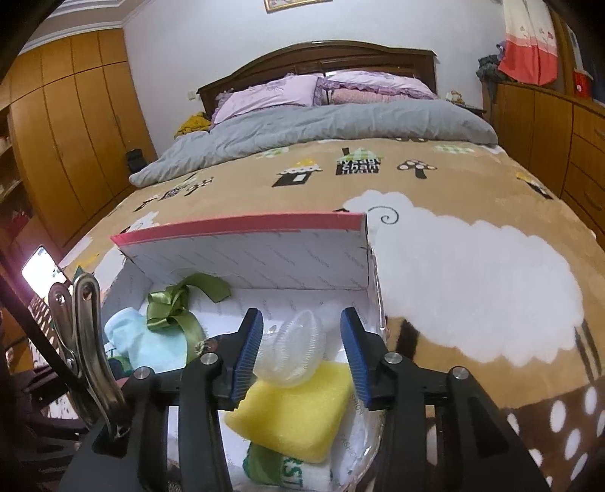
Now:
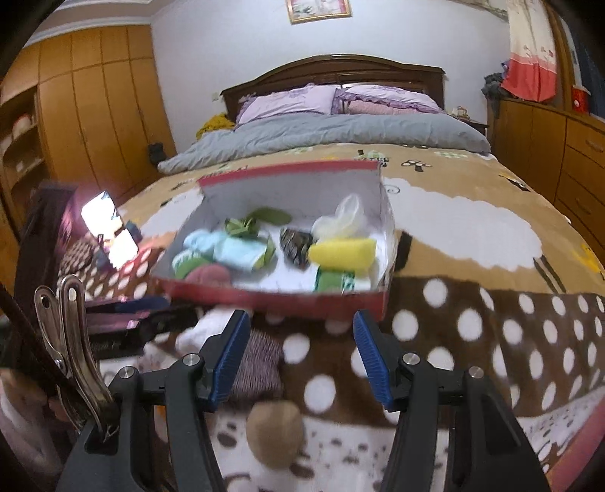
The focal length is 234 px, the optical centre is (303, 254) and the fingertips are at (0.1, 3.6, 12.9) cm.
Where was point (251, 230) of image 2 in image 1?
[171, 320]
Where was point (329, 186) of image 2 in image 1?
[290, 249]
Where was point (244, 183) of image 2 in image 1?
[174, 242]
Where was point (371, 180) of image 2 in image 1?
[350, 244]
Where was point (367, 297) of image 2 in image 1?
out of view
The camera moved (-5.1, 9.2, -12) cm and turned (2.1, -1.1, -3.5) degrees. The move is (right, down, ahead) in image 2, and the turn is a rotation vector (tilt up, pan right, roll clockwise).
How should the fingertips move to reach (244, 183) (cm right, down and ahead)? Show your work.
In image 1: (174, 242)
Lens distortion: too large to triangulate
Estimated depth ≈ 32.0 cm
Right of the camera ≈ -8.5 cm
Down from the camera ≈ -10.3 cm
From the fingertips = (right, down, depth) - fingertips = (-8.5, -10.3, 32.0) - (0.1, 3.6, 12.9) = (-8.6, -13.9, 19.1) cm
Between the fingers? no
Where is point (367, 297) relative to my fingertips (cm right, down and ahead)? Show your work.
In image 1: out of view, so can't triangulate
Estimated depth ≈ 17.8 cm
Right of the camera ≈ 5.1 cm
Down from the camera ≈ 3.4 cm
From the fingertips = (right, down, depth) - fingertips = (5.1, 3.4, 17.8) - (0.1, 3.6, 12.9) = (5.0, -0.2, 4.9) cm
Between the fingers? no
